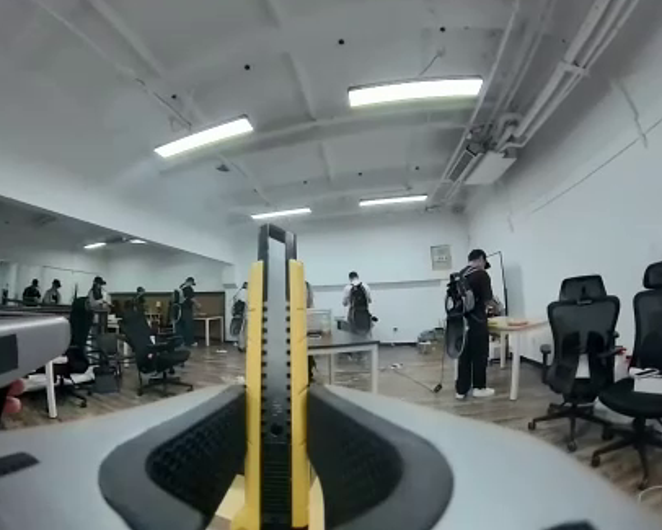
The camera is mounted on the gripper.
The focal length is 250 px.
Input: How much distance separates the camera from the surface at (439, 338)?
Output: 5.06 metres
Input: Tell me the distance between the camera and the surface at (158, 98).
Output: 1.56 metres
Input: How big is the depth gap between the surface at (388, 235) and the surface at (191, 247)?
Output: 1.32 metres
Input: Under 3 metres from the camera, the surface at (170, 276)?
Output: no
Input: Guess how far the surface at (498, 273) is from the lens.
Output: 3.73 metres
Input: How far does the surface at (481, 261) lie from the point of view of this shot?
Output: 2.43 metres
